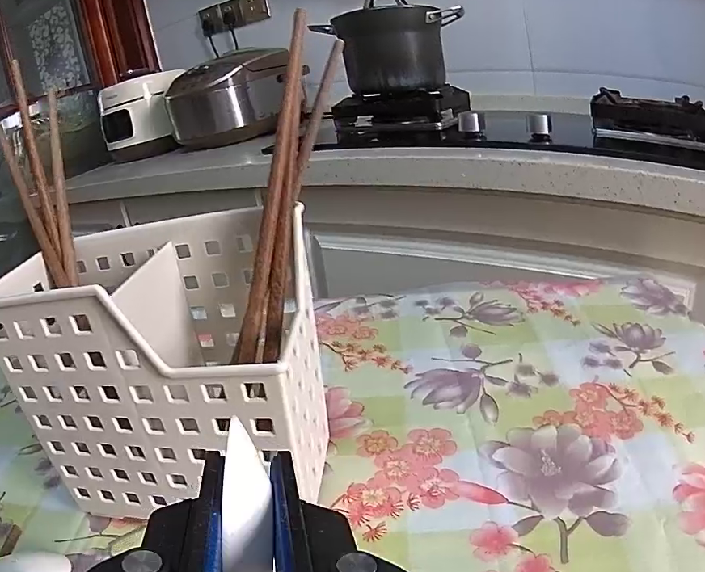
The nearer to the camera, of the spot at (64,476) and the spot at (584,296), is the spot at (64,476).
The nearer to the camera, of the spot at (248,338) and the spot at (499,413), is the spot at (248,338).
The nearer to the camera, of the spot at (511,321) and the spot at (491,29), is the spot at (511,321).
